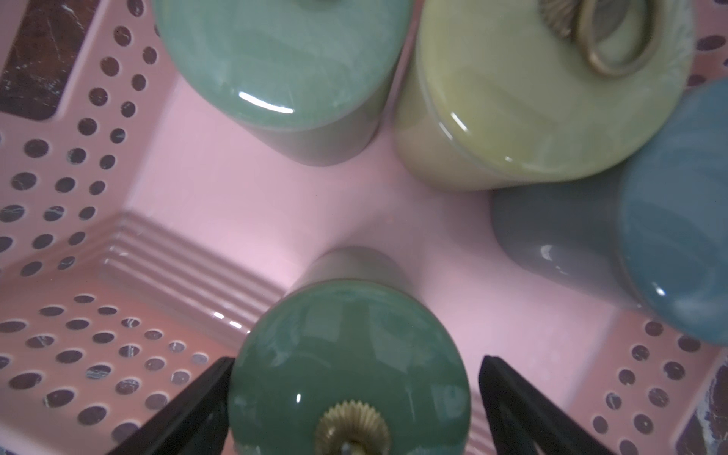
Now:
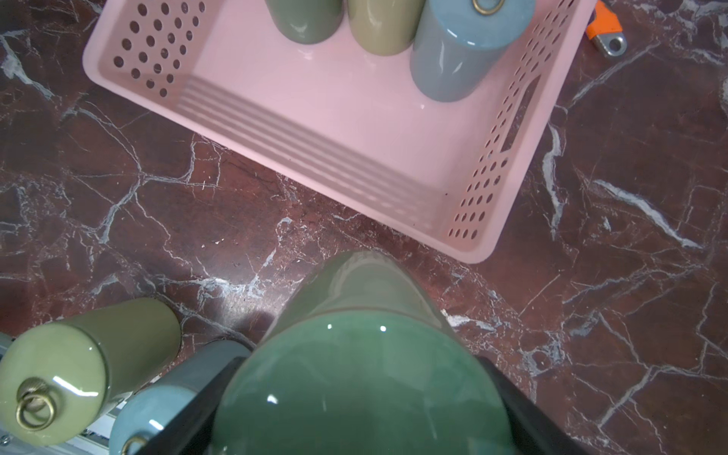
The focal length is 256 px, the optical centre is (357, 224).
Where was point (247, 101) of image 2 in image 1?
[217, 257]
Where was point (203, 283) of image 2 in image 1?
out of view
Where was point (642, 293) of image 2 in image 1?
out of view
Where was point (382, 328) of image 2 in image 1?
moved
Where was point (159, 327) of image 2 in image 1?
out of view
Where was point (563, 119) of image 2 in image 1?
out of view
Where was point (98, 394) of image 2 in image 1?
out of view
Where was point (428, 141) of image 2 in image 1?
[512, 336]
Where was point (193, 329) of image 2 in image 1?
out of view
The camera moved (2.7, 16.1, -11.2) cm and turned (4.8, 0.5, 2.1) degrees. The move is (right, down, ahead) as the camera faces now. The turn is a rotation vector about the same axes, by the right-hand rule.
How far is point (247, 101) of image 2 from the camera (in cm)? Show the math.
Match in image 1: (217, 257)
Lens distortion: small, but non-square pixels can throw off triangulation
Depth ≈ 27.6 cm
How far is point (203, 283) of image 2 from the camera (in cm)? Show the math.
Match in image 1: out of view, so can't triangulate
Depth ≈ 27.4 cm
